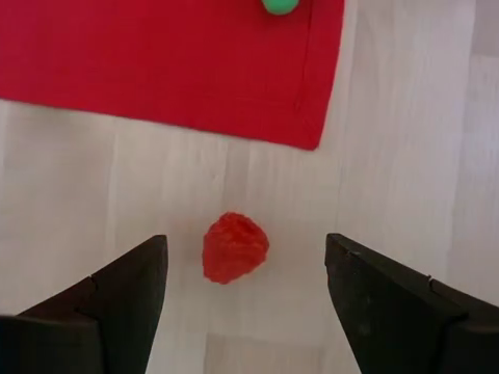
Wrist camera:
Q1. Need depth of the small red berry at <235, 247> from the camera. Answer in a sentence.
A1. The camera sees the small red berry at <235, 247> at a depth of 0.111 meters.

